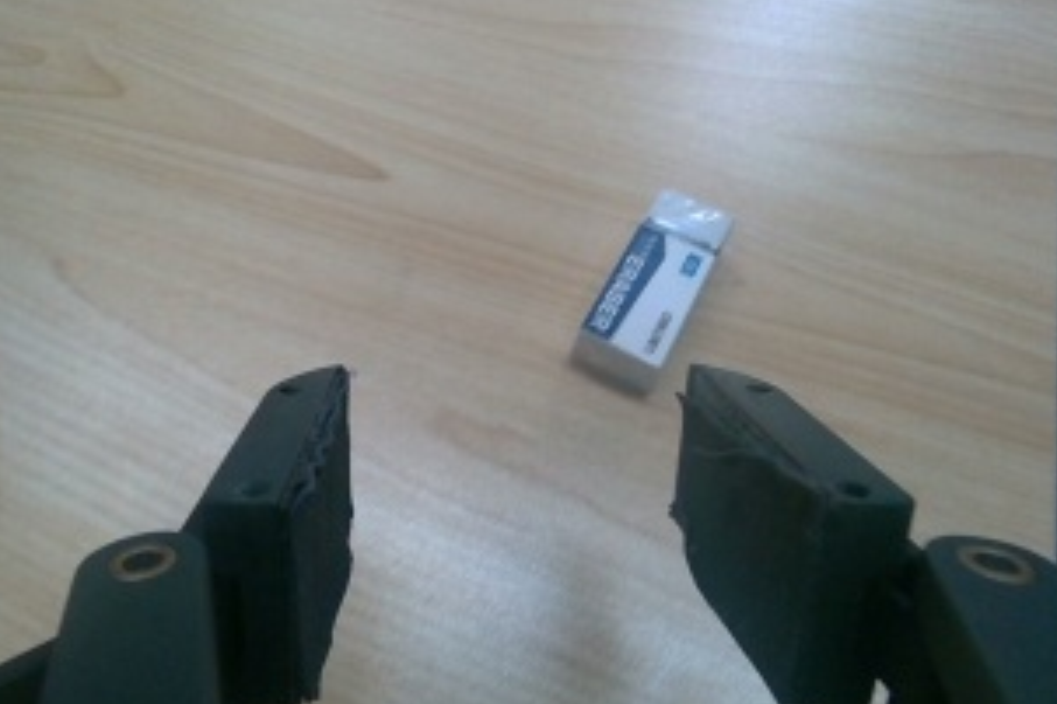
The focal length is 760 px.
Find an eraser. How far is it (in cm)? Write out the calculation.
Position in the image: (652, 288)
Opposite edges: (613, 270), (691, 309)
Size in pixels = sqrt((691 - 613)^2 + (309 - 270)^2) = 87 px
Physical size: about 1.7 cm
Distance = focal length * physical size / size in pixels = 760 * 1.7 / 87 = 14.9 cm
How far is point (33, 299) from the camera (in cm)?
16.0
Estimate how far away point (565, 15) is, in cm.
20.6
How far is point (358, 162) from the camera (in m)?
0.180
